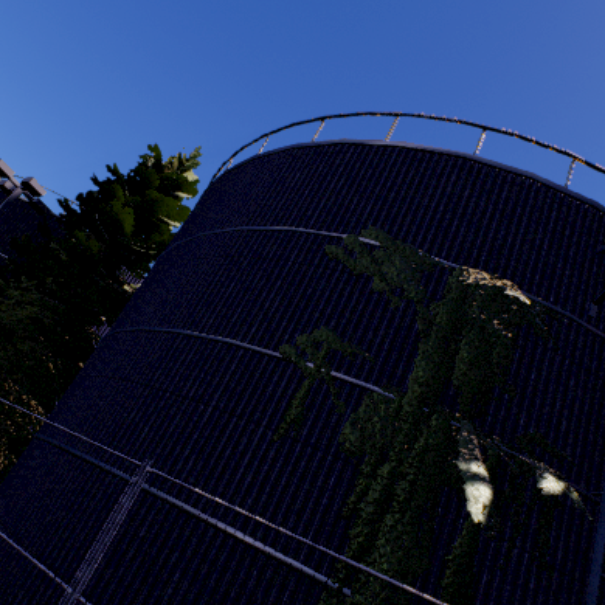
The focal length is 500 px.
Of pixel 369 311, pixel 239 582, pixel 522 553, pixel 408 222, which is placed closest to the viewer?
pixel 239 582

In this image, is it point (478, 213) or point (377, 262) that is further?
point (478, 213)

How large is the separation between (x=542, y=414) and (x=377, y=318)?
3.24 meters

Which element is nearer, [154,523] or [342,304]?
[154,523]

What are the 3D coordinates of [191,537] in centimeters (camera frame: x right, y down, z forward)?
(-178, 374, 772)

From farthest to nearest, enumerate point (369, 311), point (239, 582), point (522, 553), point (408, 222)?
point (408, 222) → point (369, 311) → point (522, 553) → point (239, 582)

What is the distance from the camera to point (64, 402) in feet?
39.4

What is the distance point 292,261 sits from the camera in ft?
35.2

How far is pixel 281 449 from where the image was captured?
27.4 ft

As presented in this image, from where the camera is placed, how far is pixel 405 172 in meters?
11.6

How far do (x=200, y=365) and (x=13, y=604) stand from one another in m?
5.11

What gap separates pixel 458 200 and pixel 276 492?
7.14 meters

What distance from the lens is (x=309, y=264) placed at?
1056 cm

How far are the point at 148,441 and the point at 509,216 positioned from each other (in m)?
8.64

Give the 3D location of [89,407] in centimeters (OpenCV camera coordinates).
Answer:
(-472, 230, 1054)

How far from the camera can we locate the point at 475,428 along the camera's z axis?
28.1 ft

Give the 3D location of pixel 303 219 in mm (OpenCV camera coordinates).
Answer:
(-25, -1899, 11416)

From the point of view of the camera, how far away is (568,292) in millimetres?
10272

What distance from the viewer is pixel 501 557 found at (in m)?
7.79

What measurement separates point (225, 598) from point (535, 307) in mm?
7518

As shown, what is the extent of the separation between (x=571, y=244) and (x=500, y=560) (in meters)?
6.49

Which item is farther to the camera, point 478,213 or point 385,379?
point 478,213

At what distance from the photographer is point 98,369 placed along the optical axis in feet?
38.2
